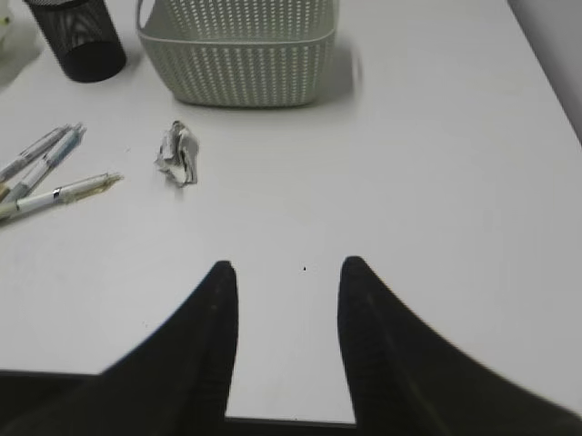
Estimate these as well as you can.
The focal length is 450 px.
* **end effector centering move for the basket seen at 243,54 (mm):** 37 left and 25 up
* **hand lateral shift for the paper seen at 178,150 (mm):** 102 left
* **axial distance tip to the paper seen at 178,150 (mm):** 323
